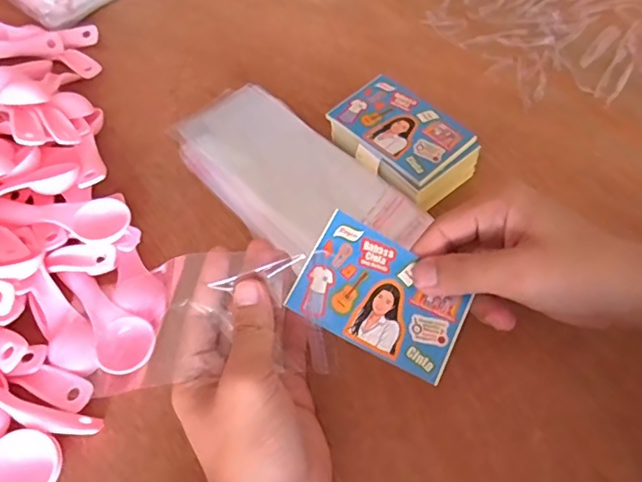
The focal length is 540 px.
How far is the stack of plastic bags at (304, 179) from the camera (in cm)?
39.5
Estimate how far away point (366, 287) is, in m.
0.288
